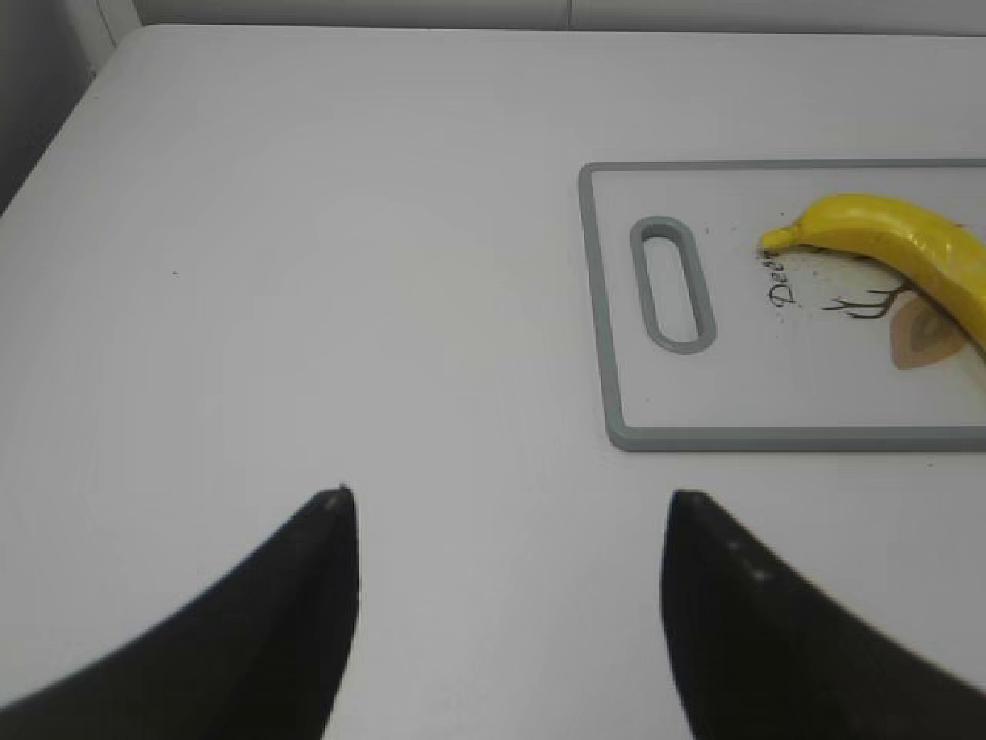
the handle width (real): 1.5 inches.
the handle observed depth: 18.9 inches.
